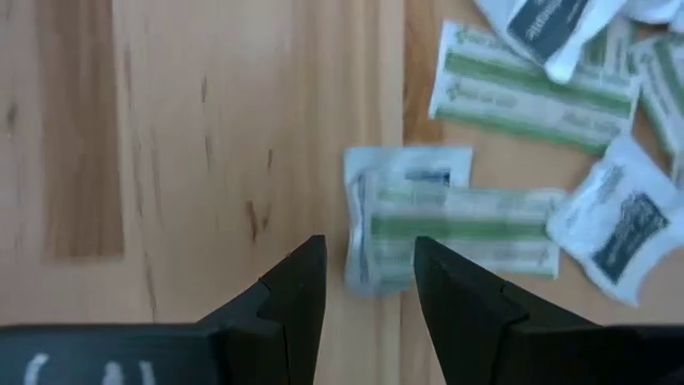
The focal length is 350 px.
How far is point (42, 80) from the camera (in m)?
0.09
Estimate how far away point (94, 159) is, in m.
0.09
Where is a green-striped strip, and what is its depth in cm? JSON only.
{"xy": [606, 102], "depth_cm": 13.4}
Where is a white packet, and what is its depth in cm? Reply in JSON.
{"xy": [616, 226], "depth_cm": 14.1}
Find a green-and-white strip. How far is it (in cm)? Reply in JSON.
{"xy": [495, 92], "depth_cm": 12.3}
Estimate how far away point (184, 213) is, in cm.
10.1
